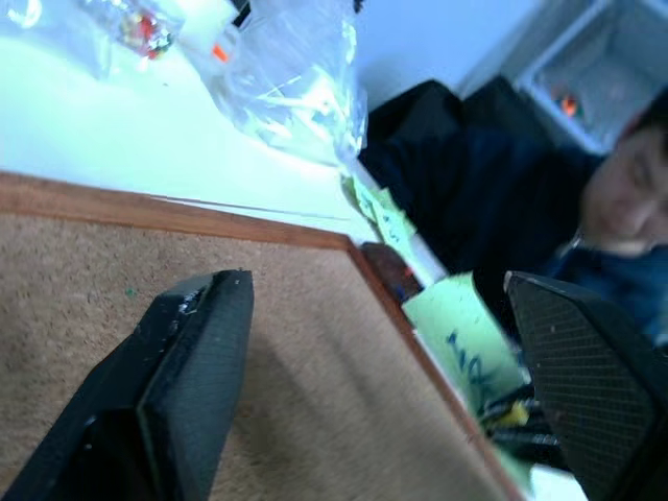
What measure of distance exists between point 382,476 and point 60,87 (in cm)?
25.2

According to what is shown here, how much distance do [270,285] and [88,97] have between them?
14.5cm

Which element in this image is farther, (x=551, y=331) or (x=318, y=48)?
(x=318, y=48)

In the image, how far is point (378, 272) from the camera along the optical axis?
353mm

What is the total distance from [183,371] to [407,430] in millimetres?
200

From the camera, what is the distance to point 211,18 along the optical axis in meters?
0.390

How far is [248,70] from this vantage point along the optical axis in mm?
372

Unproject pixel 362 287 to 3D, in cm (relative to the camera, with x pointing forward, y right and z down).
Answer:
(32.3, 2.2, 2.8)

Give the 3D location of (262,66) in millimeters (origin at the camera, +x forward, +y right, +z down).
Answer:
(375, -65, -169)

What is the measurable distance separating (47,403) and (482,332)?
0.149 metres

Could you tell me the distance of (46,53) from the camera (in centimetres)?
22.2

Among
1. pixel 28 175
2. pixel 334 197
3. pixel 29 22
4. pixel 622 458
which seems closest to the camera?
pixel 622 458

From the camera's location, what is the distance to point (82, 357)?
0.120m

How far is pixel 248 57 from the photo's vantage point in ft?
1.229

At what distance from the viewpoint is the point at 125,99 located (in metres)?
0.253

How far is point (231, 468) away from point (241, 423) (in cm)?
1.7

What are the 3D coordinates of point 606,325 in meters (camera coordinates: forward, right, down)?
(0.070, 0.047, 0.013)

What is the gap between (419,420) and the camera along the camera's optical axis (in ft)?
0.814

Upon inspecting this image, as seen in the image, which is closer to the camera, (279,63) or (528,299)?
(528,299)

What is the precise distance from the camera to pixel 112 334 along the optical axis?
0.432 feet

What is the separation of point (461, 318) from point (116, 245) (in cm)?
14.0

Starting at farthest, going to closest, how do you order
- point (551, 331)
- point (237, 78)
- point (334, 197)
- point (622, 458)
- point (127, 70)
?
point (334, 197)
point (237, 78)
point (127, 70)
point (551, 331)
point (622, 458)

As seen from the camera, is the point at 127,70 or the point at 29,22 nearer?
the point at 29,22
